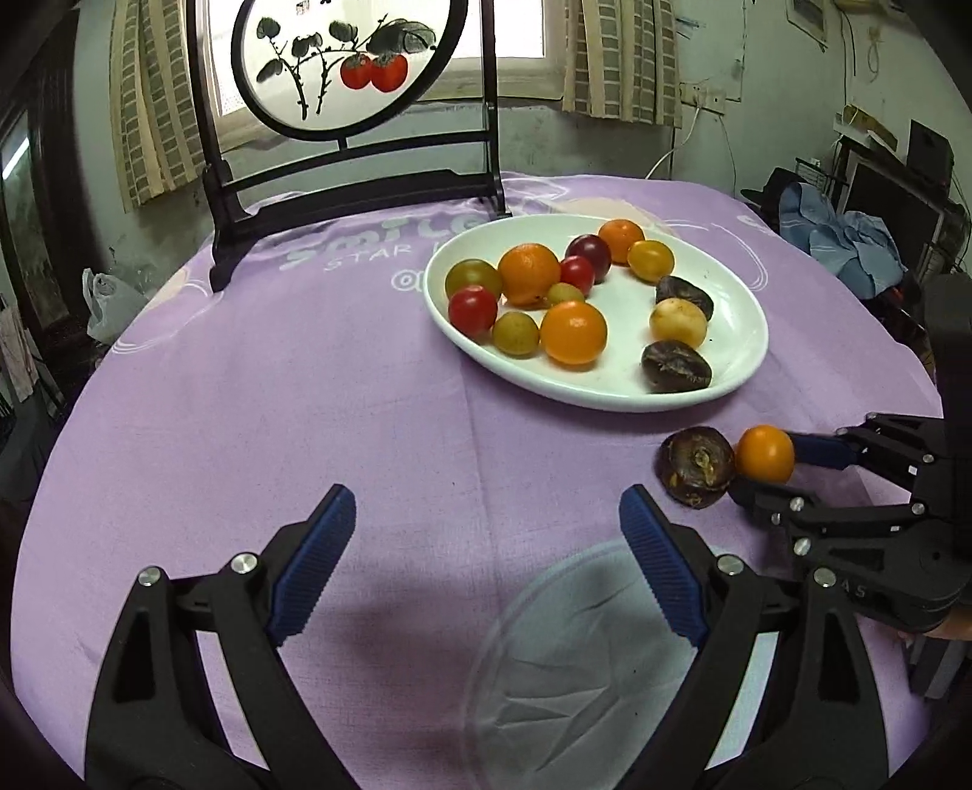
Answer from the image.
<question>is the orange fruit seen at [528, 270] thinner than 1 inch across
Answer yes or no.</question>
<answer>no</answer>
<question>Compare the depth of the dark brown wrinkled fruit seen at [693, 462] and the purple cloth. Which is farther?</question>
<answer>I'd go with the purple cloth.</answer>
<question>How far does the camera sit from the orange fruit seen at [528, 270]? Give it in inches.</question>
<answer>The depth is 9.5 inches.</answer>
<question>What's the camera depth reading for the white plate? Give it in inches.</question>
<answer>About 8.7 inches from the camera.</answer>
